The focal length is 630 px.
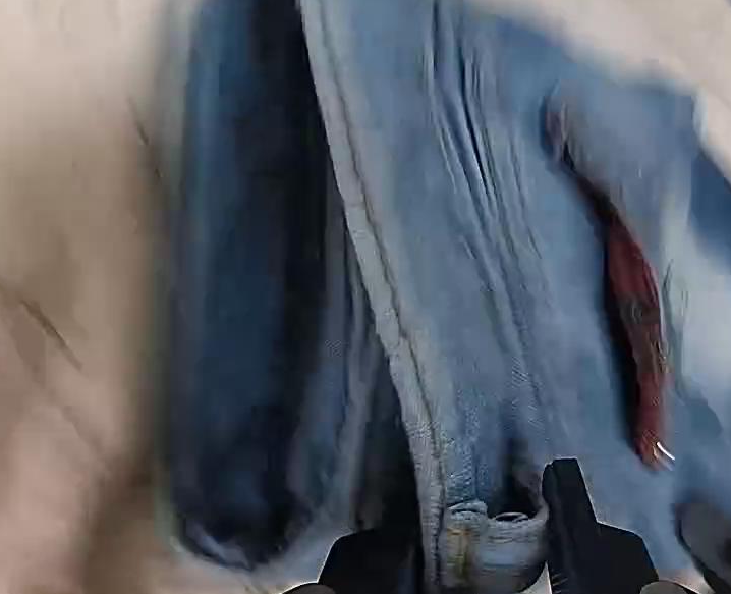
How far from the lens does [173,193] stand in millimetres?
170

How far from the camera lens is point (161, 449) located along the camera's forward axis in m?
0.157

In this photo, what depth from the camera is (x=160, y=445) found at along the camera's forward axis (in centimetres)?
15.7

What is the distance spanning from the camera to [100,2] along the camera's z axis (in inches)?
6.22

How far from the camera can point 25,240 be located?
142mm
